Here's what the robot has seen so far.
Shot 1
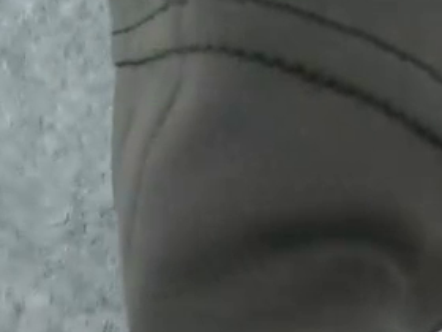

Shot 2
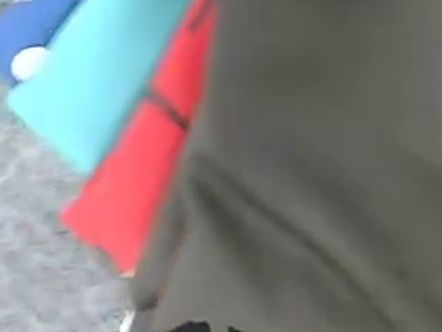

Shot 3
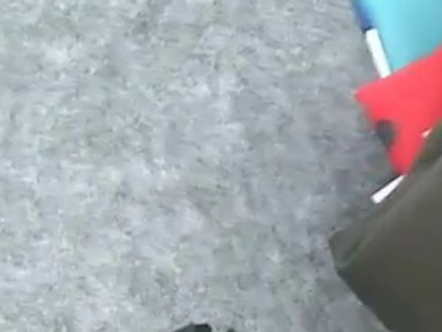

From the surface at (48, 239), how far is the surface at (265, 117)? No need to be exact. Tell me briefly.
Estimated: 85 millimeters.

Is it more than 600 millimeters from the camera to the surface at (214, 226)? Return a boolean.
False

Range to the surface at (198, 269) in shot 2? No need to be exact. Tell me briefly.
Maybe 218 millimeters.

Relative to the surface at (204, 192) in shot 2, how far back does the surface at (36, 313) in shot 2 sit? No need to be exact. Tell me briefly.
About 35 millimeters further away.

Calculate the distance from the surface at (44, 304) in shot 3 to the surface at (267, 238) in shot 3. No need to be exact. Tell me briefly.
I'd say 77 millimeters.

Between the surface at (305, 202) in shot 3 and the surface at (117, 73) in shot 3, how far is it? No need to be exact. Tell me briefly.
Around 83 millimeters, point to point.

